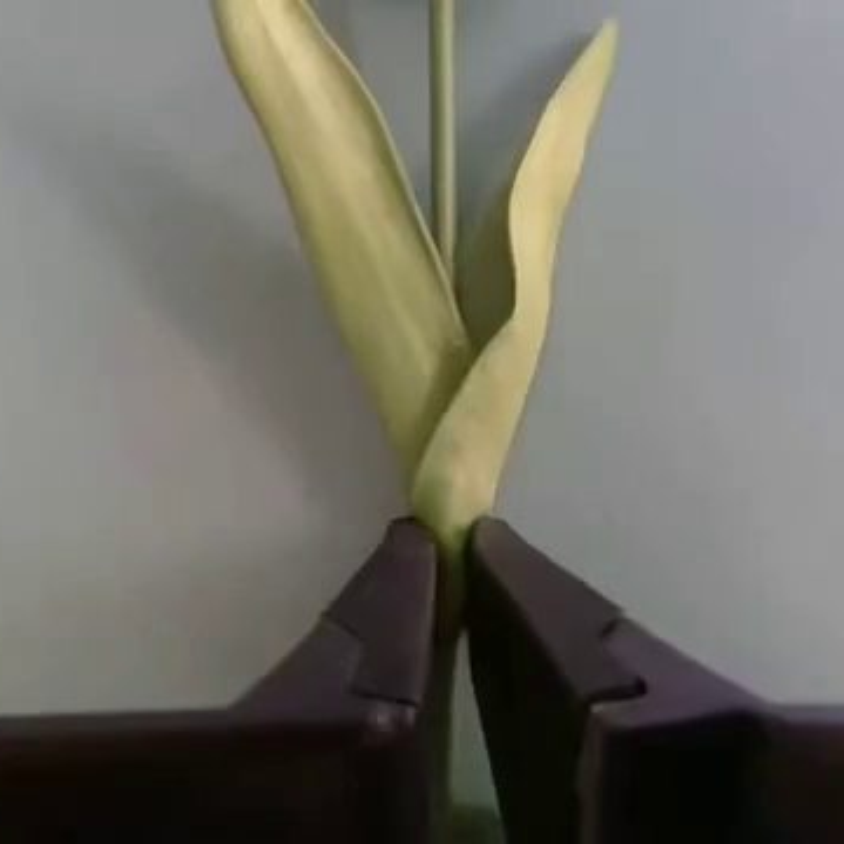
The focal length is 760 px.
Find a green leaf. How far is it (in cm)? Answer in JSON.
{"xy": [385, 284], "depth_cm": 10.6}
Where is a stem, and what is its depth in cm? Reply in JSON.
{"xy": [448, 226], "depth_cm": 11.5}
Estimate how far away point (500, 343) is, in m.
0.103
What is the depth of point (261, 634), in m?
0.107
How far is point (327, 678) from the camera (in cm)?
6.2
